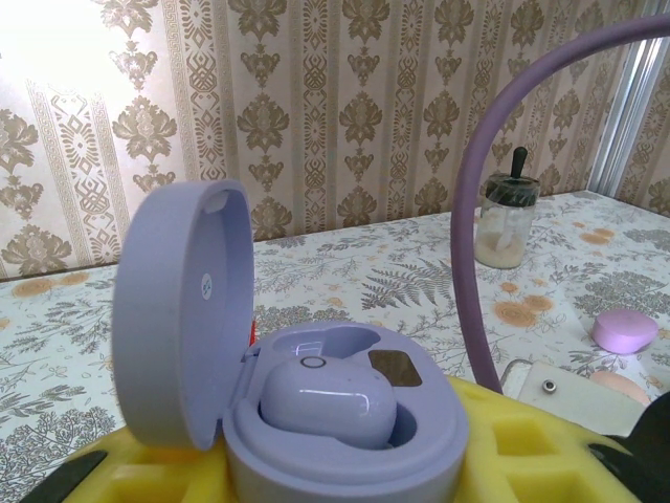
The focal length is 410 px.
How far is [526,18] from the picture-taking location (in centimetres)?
62.6

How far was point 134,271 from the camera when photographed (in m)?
0.047

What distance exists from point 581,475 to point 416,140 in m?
0.623

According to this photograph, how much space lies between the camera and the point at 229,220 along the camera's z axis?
0.282 ft

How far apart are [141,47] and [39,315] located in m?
0.304

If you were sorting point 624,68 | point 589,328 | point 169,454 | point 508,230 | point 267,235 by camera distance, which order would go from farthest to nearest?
1. point 624,68
2. point 267,235
3. point 508,230
4. point 589,328
5. point 169,454

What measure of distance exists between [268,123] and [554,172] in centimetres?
58.4

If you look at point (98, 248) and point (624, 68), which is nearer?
point (98, 248)

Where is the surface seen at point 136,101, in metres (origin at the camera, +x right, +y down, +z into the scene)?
(-0.230, -0.172, 0.460)

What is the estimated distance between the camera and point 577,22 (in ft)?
2.195

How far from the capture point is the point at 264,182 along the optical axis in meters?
0.564

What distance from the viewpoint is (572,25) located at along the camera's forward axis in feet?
2.189

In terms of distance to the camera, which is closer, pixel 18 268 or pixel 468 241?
pixel 468 241

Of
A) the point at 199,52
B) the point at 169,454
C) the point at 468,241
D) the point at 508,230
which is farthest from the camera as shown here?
the point at 508,230

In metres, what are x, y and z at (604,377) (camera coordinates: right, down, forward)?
(0.213, 0.101, 0.324)

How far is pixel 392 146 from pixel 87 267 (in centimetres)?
45.3

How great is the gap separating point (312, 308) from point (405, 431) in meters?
0.378

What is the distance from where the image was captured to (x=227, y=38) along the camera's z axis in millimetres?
471

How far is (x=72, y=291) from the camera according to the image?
0.453 meters

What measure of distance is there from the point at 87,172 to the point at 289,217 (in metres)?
0.259

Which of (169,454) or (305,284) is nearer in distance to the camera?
(169,454)

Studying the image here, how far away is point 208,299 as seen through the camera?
0.080 m

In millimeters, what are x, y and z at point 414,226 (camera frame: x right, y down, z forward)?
(118, -40, 641)
